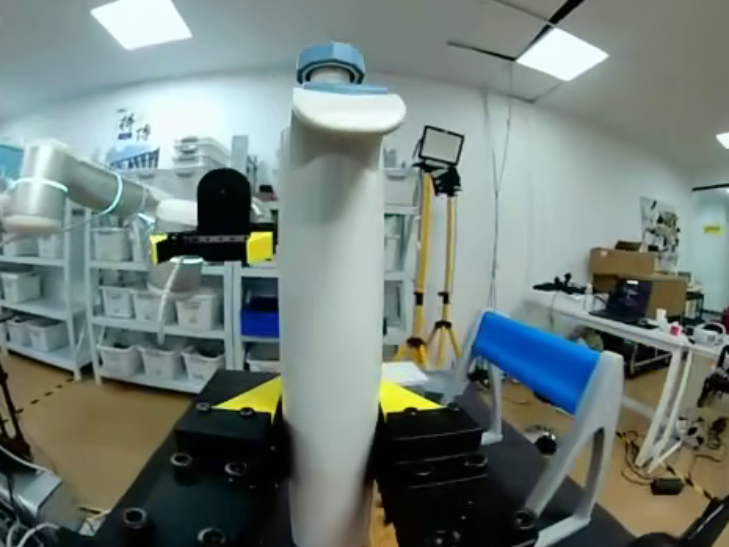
Operator: What's the camera depth reading for the spot at pixel (91, 419)?
[1] 1.38 m [2] 0.67 m [3] 0.33 m
Robot: 1
Operator: How far is the spot at pixel (547, 107) from me, looking through this camera?
[1] 2.73 m [2] 1.25 m [3] 0.58 m
Robot: 1
Operator: Would the spot at pixel (500, 253) be more than 1 m from the camera in this shot?
[1] Yes [2] No
Robot: 1
Operator: Which is nearer in depth, the spot at pixel (588, 166) or the spot at pixel (163, 383)?
[1] the spot at pixel (588, 166) [2] the spot at pixel (163, 383)
Robot: 2
